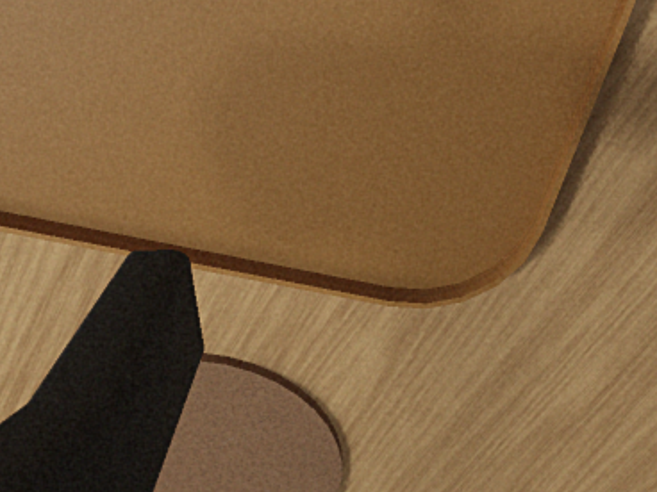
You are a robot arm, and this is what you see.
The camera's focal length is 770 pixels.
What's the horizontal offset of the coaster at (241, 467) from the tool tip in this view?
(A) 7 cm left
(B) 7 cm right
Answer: (A)
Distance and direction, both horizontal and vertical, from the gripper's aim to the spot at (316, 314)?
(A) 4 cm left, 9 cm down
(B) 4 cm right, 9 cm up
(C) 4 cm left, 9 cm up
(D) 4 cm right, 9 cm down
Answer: (A)
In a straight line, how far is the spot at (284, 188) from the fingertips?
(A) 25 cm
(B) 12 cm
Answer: (B)
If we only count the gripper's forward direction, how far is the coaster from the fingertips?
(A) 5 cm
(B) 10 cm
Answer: (B)
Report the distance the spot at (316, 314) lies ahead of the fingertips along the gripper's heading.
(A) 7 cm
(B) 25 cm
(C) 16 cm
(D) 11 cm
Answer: (D)
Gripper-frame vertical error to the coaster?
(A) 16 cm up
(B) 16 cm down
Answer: (B)
